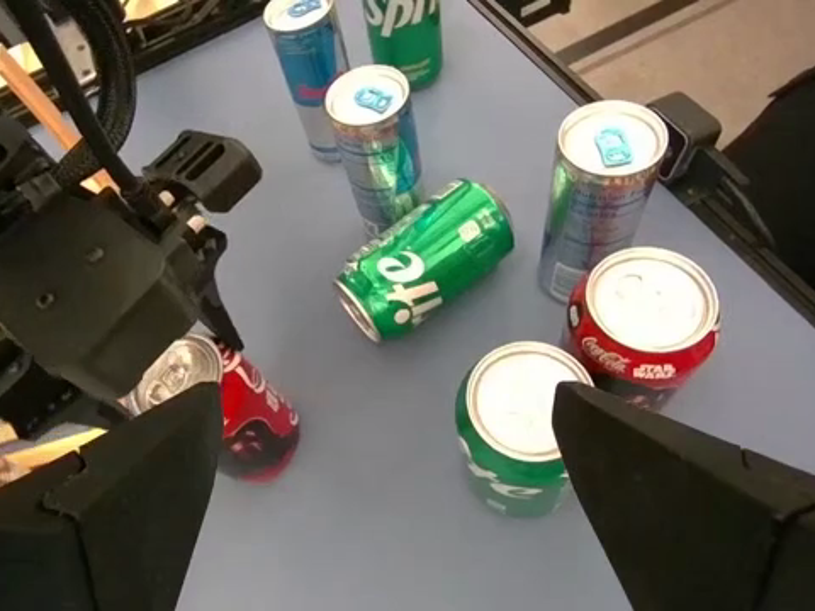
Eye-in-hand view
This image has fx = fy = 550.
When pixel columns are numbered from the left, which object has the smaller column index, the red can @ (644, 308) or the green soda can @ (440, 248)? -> the green soda can
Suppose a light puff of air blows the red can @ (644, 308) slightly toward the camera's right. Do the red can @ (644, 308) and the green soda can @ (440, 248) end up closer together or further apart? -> further apart
